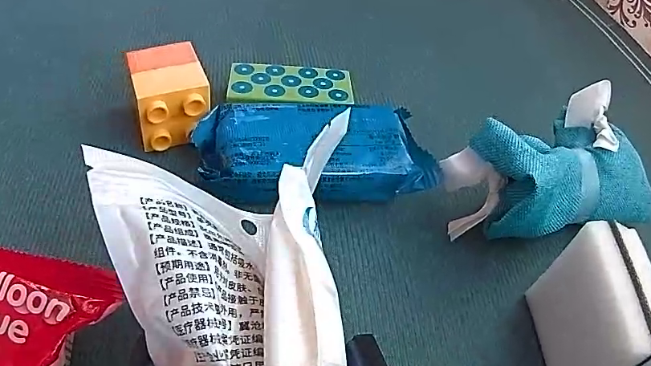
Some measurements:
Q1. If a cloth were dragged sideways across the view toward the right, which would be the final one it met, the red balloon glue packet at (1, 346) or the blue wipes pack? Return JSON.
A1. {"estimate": "the blue wipes pack"}

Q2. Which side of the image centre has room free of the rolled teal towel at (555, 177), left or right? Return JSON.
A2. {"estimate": "left"}

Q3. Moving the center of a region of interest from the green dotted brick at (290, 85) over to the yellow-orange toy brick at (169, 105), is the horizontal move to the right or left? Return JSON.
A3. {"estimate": "left"}

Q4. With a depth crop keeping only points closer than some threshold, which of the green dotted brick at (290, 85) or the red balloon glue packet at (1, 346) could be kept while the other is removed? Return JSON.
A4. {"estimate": "the red balloon glue packet"}

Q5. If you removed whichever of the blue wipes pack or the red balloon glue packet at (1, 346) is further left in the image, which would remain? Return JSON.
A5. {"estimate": "the blue wipes pack"}

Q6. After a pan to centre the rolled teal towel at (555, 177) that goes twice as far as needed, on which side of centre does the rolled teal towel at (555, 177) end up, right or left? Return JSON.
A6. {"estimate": "left"}

